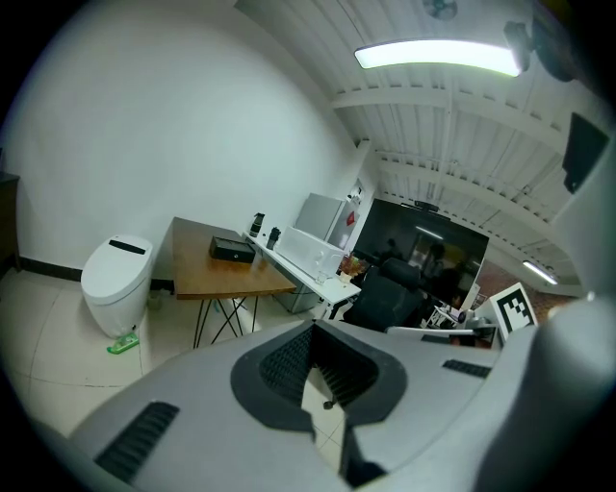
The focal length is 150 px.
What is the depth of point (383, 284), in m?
1.130
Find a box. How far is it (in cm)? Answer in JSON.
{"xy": [232, 251], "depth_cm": 74.3}
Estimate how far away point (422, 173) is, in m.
2.021
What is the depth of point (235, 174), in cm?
115.8
